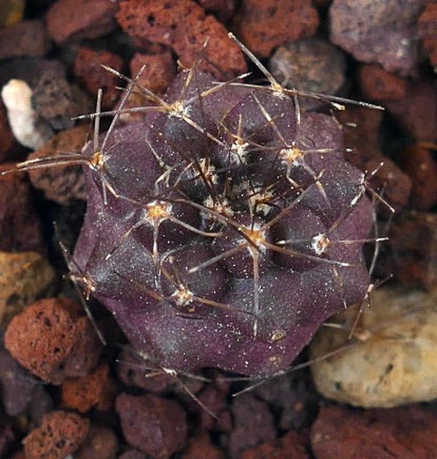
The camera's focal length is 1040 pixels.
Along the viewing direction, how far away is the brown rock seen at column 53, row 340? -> Roughly 0.093 m.
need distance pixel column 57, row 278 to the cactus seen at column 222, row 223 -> Roughly 0.026 m.
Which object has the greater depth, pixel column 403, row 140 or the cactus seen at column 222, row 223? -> Pixel column 403, row 140.
